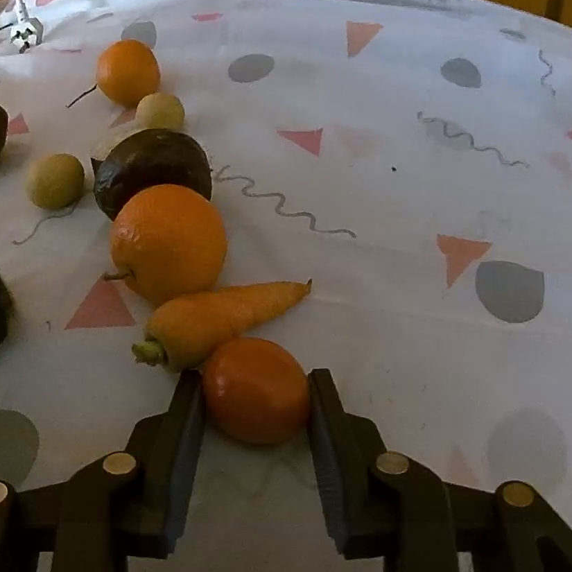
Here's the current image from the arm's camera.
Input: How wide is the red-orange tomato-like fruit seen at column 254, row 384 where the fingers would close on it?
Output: 28mm
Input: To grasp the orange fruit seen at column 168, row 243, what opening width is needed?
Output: 37mm
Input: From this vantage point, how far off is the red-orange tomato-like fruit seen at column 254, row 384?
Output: 107mm
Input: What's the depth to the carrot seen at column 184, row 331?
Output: 118mm
